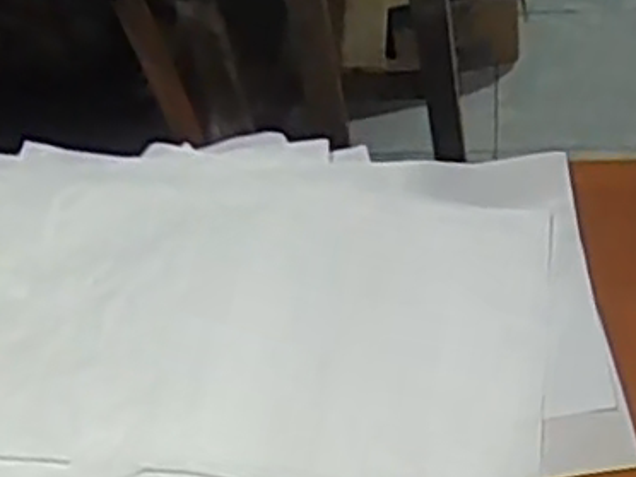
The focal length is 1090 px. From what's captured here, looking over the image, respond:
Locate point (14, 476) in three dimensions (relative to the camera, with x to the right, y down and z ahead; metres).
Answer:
(-0.171, 0.136, 0.650)

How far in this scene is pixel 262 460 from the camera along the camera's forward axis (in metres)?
0.622

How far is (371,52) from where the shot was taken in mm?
1665

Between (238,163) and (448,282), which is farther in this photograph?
(238,163)

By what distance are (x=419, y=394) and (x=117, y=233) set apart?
0.239 m

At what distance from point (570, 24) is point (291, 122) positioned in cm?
57.3

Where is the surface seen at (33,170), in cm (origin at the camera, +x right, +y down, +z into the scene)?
(-19.8, -4.8, 80.5)

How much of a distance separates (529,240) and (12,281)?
343mm

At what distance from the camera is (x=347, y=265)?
71.7 cm

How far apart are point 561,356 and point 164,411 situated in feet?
0.787

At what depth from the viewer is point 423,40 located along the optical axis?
1.661 meters

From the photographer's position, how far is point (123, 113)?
1.748 metres

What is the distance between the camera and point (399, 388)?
654mm

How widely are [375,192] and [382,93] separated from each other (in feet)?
3.317

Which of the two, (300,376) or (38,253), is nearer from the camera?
(300,376)

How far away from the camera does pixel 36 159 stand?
0.810 m

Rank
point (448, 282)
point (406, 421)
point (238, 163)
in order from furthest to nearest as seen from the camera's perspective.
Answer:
point (238, 163), point (448, 282), point (406, 421)

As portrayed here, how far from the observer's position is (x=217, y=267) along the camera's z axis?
0.725m

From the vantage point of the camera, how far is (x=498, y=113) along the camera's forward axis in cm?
182.2

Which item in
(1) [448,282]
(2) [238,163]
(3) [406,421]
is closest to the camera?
(3) [406,421]

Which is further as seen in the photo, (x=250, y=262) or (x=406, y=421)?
(x=250, y=262)

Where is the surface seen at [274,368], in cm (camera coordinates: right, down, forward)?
(-2.5, 7.8, 66.4)

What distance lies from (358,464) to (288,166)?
0.237 metres
